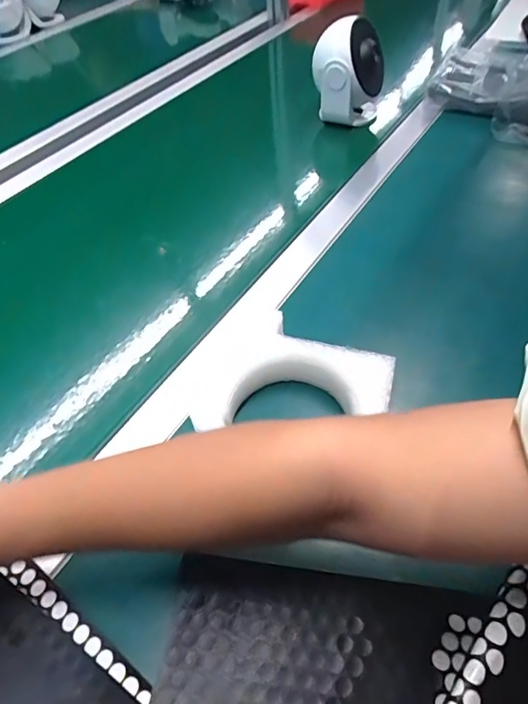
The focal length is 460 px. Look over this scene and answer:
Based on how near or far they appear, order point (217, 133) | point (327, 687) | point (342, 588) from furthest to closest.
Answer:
point (217, 133) > point (342, 588) > point (327, 687)

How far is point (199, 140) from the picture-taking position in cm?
132.8

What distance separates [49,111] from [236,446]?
4.717 feet

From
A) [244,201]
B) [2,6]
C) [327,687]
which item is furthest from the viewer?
[244,201]

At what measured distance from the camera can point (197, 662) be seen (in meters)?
0.283

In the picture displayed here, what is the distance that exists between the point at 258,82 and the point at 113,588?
4.093ft

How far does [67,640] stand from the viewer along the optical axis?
0.294 metres

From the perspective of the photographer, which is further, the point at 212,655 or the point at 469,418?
the point at 212,655

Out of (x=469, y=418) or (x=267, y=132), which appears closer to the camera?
(x=469, y=418)

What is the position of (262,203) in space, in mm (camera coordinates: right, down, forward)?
(-6, -482, 1494)

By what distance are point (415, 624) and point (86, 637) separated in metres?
0.208

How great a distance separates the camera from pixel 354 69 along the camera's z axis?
64.3cm

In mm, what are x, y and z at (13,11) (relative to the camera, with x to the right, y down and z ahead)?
(-585, -795, 1076)

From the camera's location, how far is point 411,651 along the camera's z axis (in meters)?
0.282

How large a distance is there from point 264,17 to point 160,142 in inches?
17.12

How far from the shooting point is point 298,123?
125.8cm

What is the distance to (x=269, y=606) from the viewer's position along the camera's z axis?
0.298 meters

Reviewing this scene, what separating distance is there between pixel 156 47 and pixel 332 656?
1.600m

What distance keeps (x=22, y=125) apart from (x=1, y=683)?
142.2 centimetres

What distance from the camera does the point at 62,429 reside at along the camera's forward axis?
406 millimetres

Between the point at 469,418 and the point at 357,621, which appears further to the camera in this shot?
the point at 357,621

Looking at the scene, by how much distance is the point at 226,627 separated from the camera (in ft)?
0.961

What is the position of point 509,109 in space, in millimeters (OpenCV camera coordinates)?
(368, -364, 684)
